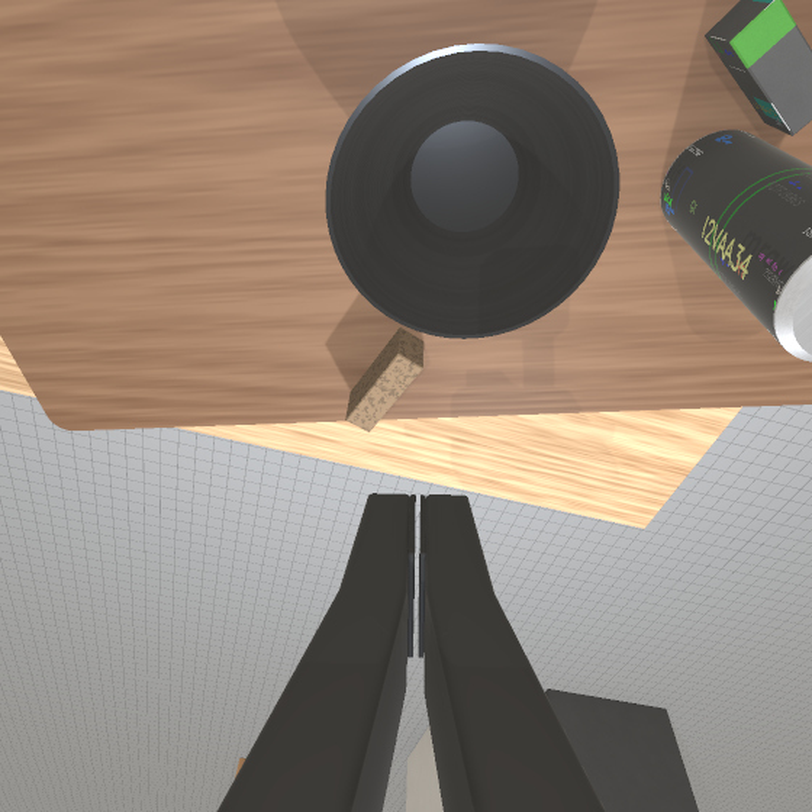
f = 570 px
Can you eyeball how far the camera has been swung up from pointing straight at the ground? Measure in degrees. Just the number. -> 38
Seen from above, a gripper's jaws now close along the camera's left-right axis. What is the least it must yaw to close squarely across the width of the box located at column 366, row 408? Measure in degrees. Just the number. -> 31
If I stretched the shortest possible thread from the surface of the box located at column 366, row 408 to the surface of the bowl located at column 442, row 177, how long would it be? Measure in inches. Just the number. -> 1.6
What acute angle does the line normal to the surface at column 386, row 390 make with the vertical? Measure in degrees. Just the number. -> 0
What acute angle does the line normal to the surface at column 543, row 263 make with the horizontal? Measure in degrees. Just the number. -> 34
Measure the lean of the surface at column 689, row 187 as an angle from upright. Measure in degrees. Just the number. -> 0
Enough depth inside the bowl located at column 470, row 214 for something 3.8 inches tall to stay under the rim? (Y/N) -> N
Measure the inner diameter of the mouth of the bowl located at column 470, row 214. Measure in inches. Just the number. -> 4.9
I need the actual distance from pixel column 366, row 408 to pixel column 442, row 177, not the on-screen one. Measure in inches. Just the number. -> 5.5
